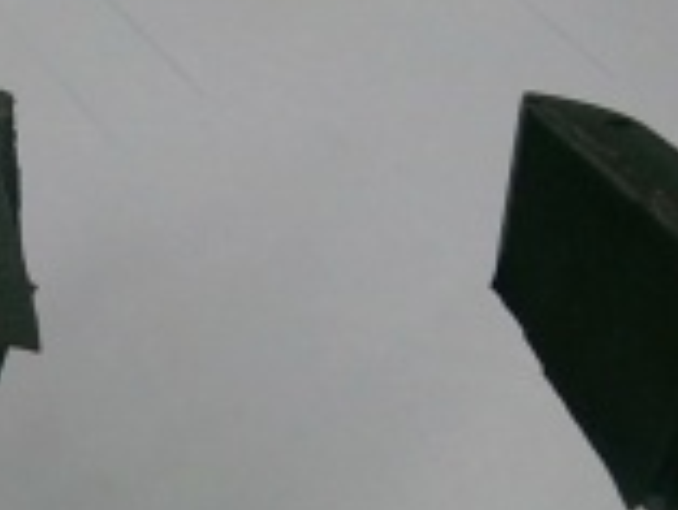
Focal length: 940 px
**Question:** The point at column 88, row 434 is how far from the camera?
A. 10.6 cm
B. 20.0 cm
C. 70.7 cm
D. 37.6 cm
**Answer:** B. 20.0 cm

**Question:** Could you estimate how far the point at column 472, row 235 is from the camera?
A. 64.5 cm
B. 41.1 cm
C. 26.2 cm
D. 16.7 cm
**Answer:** C. 26.2 cm

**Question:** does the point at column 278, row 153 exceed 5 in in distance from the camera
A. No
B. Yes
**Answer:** B. Yes

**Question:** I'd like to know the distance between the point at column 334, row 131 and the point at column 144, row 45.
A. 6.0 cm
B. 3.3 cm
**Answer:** A. 6.0 cm

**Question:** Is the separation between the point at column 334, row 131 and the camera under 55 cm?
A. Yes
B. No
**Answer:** A. Yes

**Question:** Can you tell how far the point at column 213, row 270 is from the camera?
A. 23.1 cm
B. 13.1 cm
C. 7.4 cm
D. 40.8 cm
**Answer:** A. 23.1 cm

